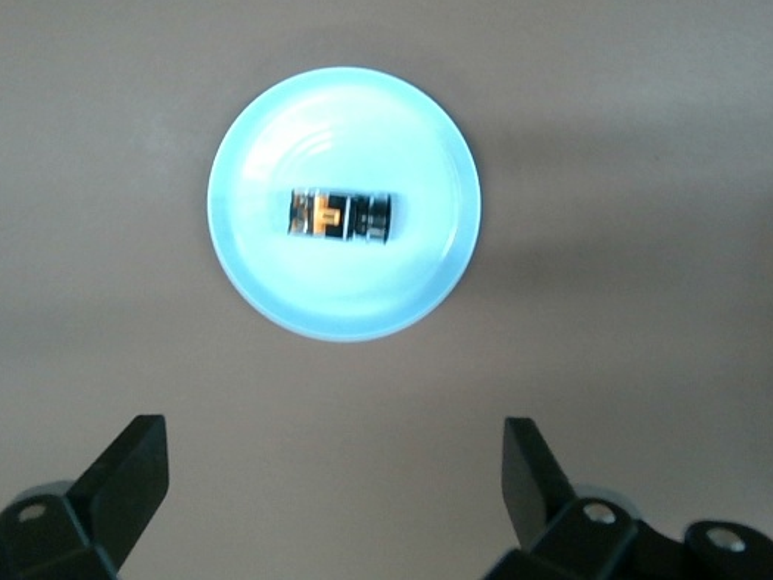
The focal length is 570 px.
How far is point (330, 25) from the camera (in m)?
0.387
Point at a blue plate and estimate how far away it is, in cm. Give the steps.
Location: (345, 130)
Endpoints: (343, 68), (343, 340)
Size in the image = 340 − 68 = 272 px
Physical size ≈ 18.5 cm
Distance = focal length × physical size ÷ size in the image = 570 × 18.5 ÷ 272 = 38.8 cm
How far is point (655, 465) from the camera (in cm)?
42.7
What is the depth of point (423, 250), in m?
0.401
